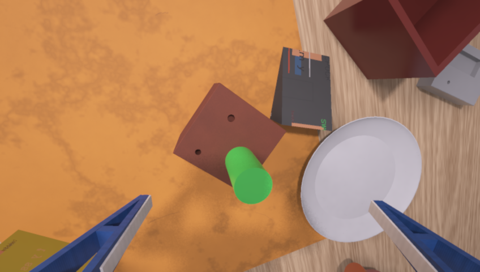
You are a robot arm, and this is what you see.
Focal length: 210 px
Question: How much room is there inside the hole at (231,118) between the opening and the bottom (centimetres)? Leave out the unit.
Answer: 0.6

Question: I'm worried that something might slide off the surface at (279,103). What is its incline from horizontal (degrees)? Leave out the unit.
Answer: 89

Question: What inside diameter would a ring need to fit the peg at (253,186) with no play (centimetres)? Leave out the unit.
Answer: 2.7

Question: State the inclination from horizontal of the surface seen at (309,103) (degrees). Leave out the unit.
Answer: 25

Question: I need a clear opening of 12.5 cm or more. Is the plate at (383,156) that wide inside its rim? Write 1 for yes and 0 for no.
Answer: 1

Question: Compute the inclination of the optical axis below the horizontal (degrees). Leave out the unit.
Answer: 73

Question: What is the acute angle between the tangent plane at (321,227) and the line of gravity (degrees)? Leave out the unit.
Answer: 59

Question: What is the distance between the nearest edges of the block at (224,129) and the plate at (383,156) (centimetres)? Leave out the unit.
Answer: 7.2

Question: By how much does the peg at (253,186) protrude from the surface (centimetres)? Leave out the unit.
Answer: 5.0

